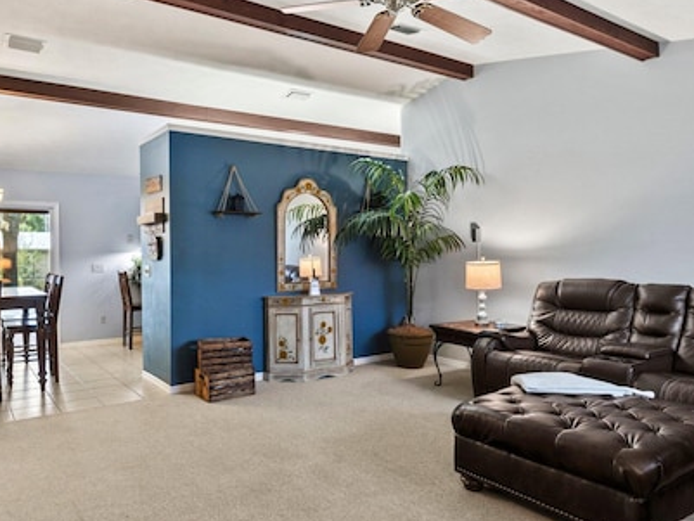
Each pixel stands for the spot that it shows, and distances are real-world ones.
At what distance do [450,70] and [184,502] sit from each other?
4.59 m

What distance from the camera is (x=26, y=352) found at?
17.6ft

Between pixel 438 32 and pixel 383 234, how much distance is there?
77.2 inches

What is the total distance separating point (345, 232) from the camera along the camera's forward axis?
5.83 metres

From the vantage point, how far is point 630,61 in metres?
4.76

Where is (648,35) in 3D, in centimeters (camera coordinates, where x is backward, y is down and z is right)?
(-445, -167, 222)

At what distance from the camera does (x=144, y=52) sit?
4.74 meters

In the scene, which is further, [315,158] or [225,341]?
[315,158]

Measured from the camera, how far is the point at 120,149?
7.03 m

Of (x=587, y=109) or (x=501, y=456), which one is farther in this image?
(x=587, y=109)

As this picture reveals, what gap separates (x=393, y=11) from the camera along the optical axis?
3290 millimetres

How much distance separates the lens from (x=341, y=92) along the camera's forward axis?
20.3 ft

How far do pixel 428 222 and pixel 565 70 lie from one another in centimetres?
191

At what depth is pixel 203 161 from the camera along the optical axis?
497 centimetres

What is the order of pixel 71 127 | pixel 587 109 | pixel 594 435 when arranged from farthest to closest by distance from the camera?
pixel 71 127, pixel 587 109, pixel 594 435

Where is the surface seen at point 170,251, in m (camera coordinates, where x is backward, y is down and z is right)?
(-4.78, -0.07, -1.53)

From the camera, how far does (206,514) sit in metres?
2.52

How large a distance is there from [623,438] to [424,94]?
4.79 m

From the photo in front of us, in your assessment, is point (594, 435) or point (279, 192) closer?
point (594, 435)

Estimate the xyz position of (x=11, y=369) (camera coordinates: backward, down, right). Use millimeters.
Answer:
(-4957, 1005, -3096)

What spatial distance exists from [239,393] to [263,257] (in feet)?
4.45

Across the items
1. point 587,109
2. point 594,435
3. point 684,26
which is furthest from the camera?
point 587,109

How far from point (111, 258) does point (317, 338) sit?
3.99 metres
